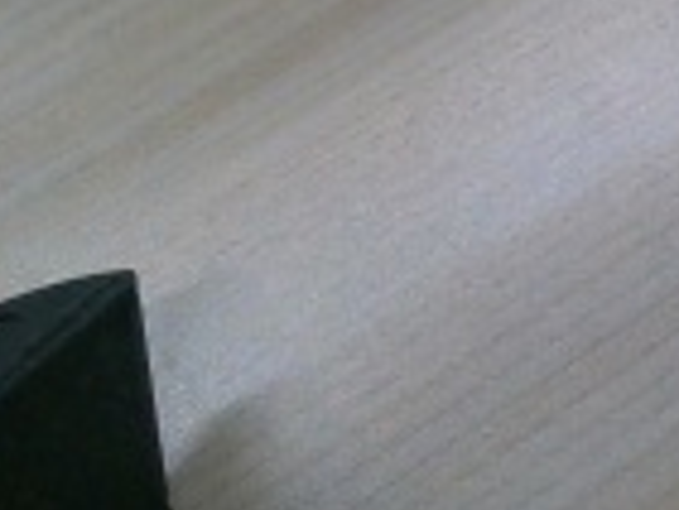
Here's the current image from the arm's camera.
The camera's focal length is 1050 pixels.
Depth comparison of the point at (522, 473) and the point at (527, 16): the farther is the point at (527, 16).
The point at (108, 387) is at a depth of 0.091 m.
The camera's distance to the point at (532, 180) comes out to 0.144 m.
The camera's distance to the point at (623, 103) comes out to 0.147 m.
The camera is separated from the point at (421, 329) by 0.137 m.
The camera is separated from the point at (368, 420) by 0.133 m.
